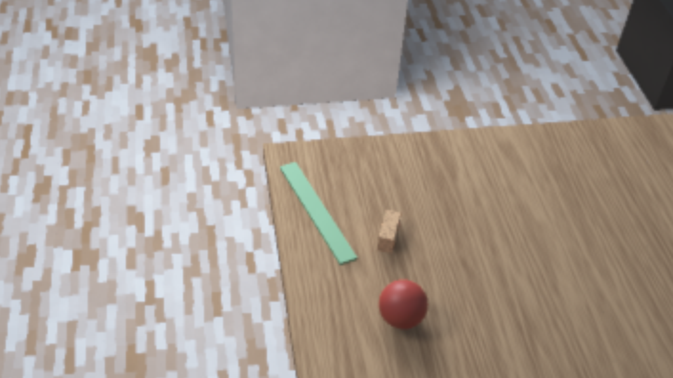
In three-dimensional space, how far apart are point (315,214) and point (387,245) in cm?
13 cm
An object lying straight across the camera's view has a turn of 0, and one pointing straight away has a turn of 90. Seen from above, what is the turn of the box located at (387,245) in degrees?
77°
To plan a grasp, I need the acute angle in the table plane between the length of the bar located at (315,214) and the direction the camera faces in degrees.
28°
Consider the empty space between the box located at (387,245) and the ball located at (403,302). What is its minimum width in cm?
9 cm
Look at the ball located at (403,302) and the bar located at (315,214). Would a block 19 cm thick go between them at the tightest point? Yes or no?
no
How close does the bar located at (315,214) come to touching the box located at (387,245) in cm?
4 cm
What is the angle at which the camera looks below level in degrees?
43°
